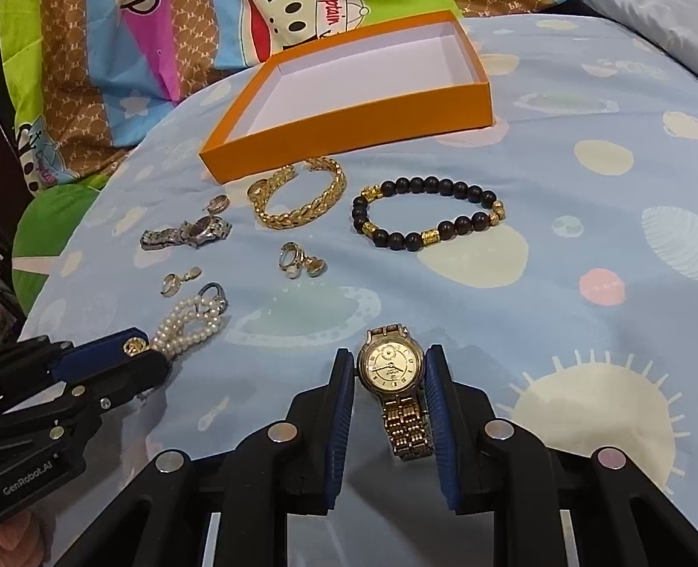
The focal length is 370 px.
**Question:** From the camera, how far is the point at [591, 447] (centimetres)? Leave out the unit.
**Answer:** 9.5

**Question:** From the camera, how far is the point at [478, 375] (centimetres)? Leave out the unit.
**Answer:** 12.4

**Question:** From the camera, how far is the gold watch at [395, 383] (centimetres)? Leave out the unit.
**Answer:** 11.2

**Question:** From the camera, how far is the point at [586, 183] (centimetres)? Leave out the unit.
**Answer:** 15.7

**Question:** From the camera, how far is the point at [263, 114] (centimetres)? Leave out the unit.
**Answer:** 33.0

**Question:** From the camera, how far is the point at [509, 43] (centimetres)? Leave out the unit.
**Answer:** 29.1

